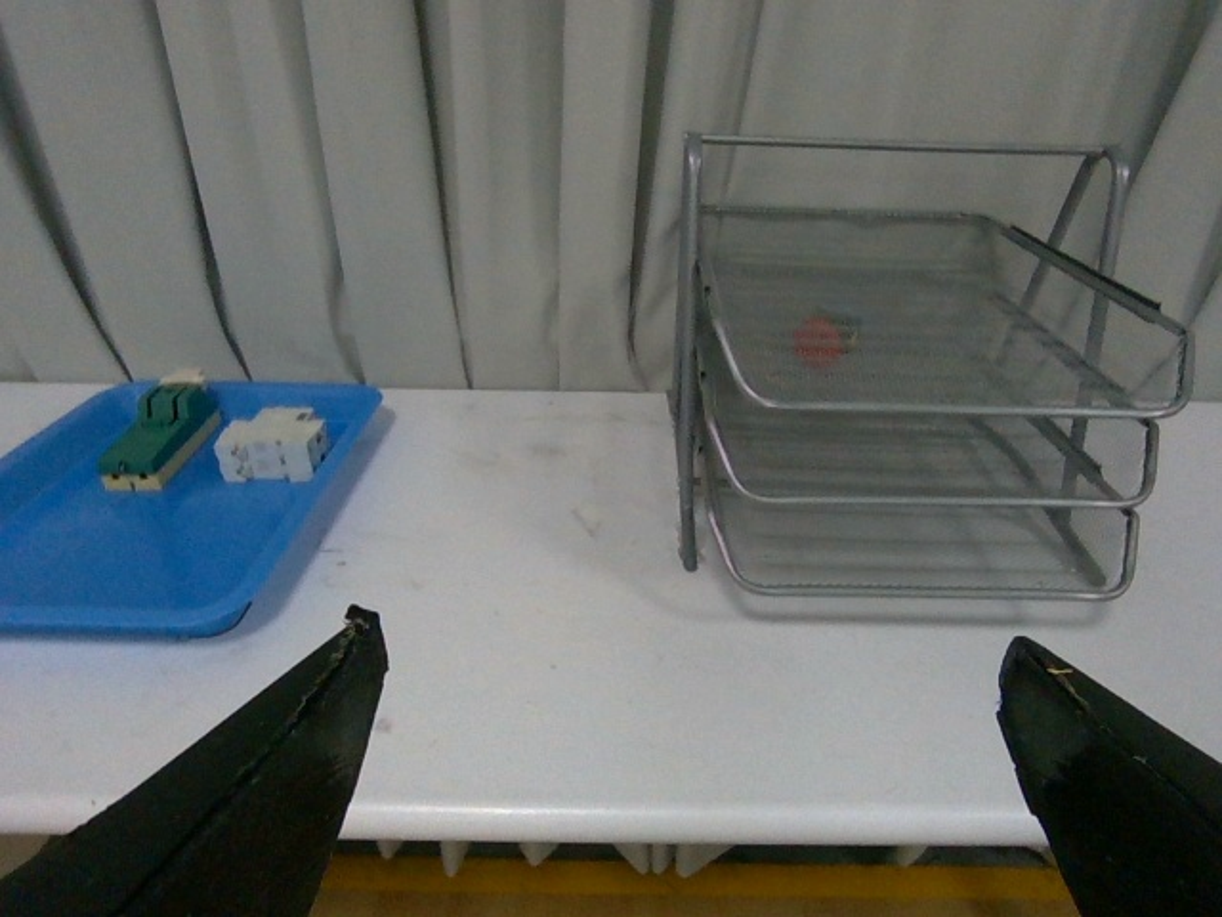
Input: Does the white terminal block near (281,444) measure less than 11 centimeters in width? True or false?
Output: True.
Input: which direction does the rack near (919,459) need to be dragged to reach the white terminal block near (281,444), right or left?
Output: left
